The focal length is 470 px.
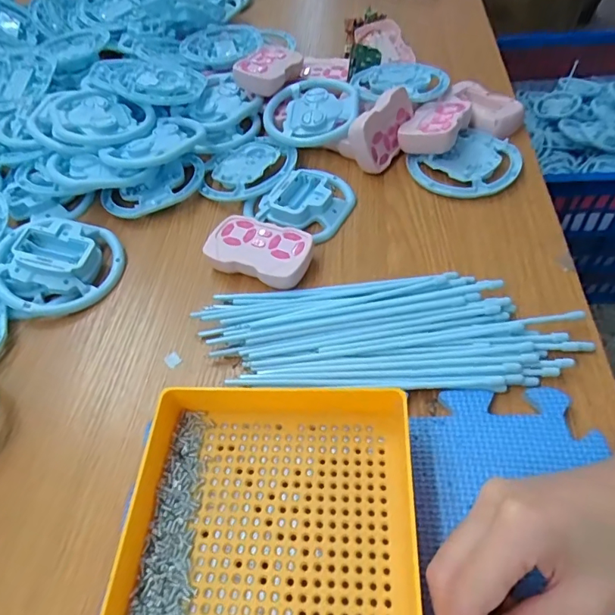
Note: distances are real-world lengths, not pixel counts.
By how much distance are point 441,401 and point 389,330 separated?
61mm

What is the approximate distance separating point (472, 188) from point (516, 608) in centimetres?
34.1

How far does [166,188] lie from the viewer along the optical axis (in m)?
0.46

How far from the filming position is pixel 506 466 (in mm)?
280

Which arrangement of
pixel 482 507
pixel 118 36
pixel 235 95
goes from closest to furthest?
pixel 482 507 < pixel 235 95 < pixel 118 36

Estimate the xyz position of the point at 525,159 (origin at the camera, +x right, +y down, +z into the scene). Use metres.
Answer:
(0.211, -0.143, 0.460)

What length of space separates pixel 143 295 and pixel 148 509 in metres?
0.19

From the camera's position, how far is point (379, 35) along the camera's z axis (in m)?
0.59

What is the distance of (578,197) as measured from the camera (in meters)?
0.98

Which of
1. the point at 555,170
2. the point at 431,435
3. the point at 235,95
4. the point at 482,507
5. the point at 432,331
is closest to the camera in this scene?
the point at 482,507

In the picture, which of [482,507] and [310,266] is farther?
[310,266]

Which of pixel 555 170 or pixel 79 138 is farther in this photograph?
pixel 555 170

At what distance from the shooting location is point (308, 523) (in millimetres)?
260

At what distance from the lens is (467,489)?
27.4 centimetres

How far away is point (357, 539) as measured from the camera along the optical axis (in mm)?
254

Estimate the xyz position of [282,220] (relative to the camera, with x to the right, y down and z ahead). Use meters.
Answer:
(-0.022, -0.078, 0.430)

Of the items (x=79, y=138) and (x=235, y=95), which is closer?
(x=79, y=138)

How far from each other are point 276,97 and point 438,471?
1.361 feet

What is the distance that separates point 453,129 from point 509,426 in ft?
0.94

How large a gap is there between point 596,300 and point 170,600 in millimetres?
1341

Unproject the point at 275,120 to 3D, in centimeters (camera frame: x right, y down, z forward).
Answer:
(-3.5, -20.2, 51.5)

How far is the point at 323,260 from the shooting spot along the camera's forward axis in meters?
0.41

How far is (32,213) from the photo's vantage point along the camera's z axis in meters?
0.46
